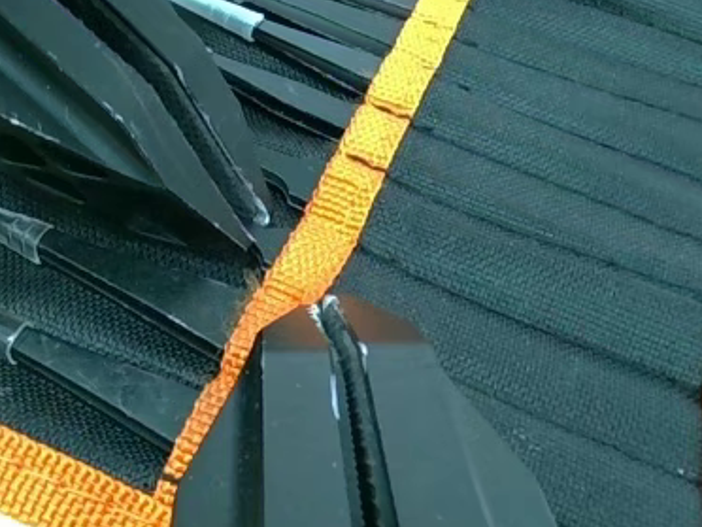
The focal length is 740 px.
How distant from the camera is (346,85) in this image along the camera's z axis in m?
0.143

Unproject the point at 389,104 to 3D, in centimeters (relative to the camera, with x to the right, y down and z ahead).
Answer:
(0.7, -2.9, 14.0)

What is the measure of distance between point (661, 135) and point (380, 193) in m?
0.057

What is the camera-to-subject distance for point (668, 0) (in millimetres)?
168

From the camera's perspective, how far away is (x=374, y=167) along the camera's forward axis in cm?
13.1

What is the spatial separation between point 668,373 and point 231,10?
104 millimetres

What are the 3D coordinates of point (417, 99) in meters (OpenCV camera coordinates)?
(0.012, -0.031, 0.142)

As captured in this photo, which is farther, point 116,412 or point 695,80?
point 695,80

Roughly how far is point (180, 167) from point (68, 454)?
43 mm

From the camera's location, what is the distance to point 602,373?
0.372 ft

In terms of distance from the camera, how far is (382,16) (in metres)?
0.156

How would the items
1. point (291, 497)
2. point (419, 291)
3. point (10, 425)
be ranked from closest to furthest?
point (291, 497)
point (10, 425)
point (419, 291)

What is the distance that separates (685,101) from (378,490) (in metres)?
0.122

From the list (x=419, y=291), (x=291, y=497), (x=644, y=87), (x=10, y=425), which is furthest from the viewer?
(x=644, y=87)

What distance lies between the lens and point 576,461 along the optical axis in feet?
0.341

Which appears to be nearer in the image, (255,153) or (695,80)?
(255,153)

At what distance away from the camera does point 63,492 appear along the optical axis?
9.4 centimetres

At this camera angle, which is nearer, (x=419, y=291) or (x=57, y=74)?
(x=57, y=74)

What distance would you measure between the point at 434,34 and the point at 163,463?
0.101m

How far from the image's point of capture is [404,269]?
0.119m

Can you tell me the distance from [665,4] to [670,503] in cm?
11.2

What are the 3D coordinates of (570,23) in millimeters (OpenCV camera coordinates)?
(46, -51, 163)

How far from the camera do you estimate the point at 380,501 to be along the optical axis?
62 mm
